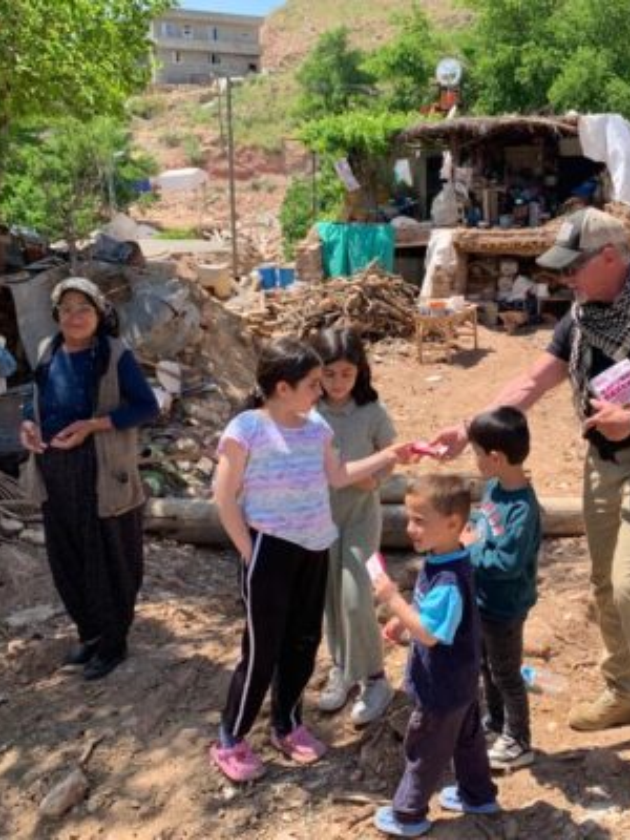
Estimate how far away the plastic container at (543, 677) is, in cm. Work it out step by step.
Endpoints: (521, 674), (566, 687)
Physical size: about 21.3 cm
Apparent size = sqrt((566 - 521)^2 + (687 - 674)^2) = 47 px
Focal length: about 910 px
Depth = focal length * physical size / apparent size = 910 * 21.3 / 47 = 412.4 cm
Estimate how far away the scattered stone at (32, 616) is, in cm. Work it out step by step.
Endpoints: (6, 625), (56, 608)
Physical size: about 28.2 cm
Apparent size = sqrt((56 - 6)^2 + (625 - 608)^2) = 53 px
Depth = focal length * physical size / apparent size = 910 * 28.2 / 53 = 484.2 cm
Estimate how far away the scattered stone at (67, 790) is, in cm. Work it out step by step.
Endpoints: (39, 816), (87, 775)
Physical size: about 23.5 cm
Apparent size = sqrt((87 - 39)^2 + (816 - 775)^2) = 63 px
Depth = focal length * physical size / apparent size = 910 * 23.5 / 63 = 339.4 cm
